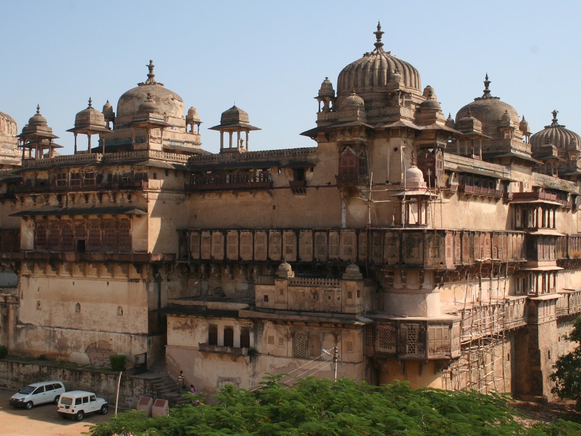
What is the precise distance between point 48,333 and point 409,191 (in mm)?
20536

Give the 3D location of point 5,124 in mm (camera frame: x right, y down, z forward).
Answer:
(-19204, -6269, 49889)

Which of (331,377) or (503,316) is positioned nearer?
(331,377)

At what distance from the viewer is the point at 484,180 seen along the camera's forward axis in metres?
38.4

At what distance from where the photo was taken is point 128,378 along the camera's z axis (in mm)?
33854

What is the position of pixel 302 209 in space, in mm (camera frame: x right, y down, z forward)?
(552, -405, 34661)

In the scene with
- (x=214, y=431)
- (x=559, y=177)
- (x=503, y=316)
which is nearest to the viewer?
(x=214, y=431)

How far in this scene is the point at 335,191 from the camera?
110 feet

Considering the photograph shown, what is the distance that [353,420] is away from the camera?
19.5 m

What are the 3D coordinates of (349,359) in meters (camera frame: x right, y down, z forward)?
(2.34, 5.56, 29.38)

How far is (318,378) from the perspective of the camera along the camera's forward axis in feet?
97.3

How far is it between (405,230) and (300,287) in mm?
4867

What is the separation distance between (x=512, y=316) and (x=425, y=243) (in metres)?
9.56

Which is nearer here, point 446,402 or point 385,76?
point 446,402

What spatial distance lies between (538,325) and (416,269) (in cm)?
1227

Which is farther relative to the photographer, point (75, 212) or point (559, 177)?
point (559, 177)

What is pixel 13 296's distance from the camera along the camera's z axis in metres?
40.0

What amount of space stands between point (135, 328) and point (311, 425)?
18.3m

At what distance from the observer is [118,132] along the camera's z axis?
42075mm

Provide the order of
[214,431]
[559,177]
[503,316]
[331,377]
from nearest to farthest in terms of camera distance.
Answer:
[214,431], [331,377], [503,316], [559,177]

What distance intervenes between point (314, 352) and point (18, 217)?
22.4 m

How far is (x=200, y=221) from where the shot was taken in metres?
37.5

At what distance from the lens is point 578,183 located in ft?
172
